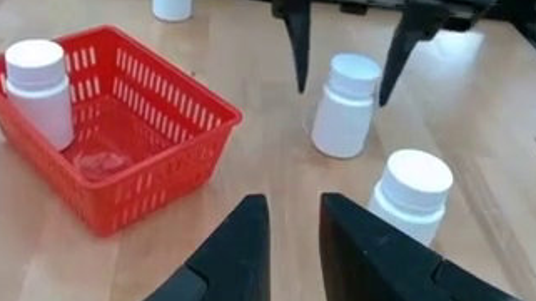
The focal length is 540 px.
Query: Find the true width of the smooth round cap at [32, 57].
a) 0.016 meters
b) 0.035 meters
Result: b) 0.035 meters
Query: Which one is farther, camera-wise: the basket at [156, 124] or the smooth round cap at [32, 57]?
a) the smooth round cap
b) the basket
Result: b) the basket
